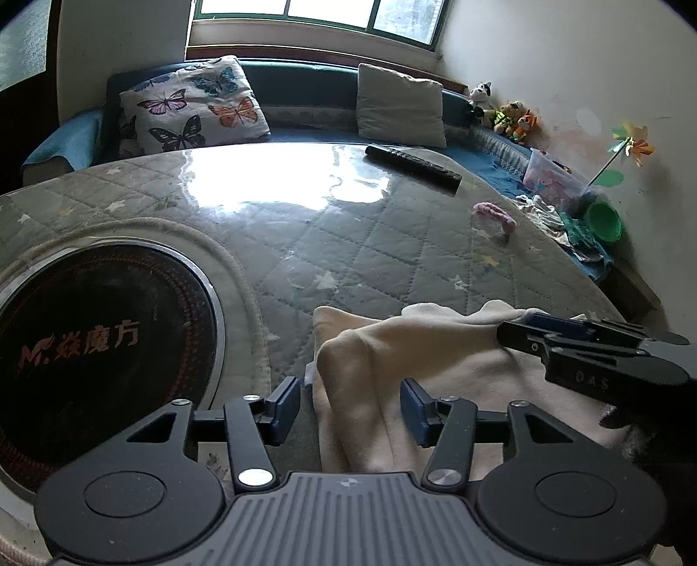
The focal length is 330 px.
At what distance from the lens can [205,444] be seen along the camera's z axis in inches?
6.15

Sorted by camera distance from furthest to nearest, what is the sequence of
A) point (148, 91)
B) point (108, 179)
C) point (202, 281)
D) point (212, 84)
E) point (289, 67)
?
point (289, 67) > point (212, 84) > point (148, 91) > point (108, 179) > point (202, 281)

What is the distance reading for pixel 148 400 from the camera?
167 millimetres

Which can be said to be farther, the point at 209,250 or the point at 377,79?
the point at 377,79

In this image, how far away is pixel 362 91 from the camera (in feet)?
5.19

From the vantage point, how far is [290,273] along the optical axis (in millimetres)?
268

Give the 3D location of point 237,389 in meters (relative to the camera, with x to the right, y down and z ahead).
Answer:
(-0.069, 0.051, 0.186)

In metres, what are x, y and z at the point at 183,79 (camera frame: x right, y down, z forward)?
(-0.767, -1.040, 1.067)

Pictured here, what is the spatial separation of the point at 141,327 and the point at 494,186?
1.74 metres

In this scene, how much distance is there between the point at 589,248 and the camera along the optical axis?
4.002 feet

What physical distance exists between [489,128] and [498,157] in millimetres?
268

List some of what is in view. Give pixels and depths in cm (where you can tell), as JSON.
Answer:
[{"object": "round black inset hotplate", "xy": [100, 340], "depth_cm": 18.4}, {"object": "cream knit garment", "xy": [418, 375]}]

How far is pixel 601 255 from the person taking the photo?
3.982 feet

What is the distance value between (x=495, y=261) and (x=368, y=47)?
2628mm

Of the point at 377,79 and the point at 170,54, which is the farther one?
the point at 377,79

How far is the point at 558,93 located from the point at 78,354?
8.098ft

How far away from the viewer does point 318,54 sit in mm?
1739

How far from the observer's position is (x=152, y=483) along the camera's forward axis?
0.05m
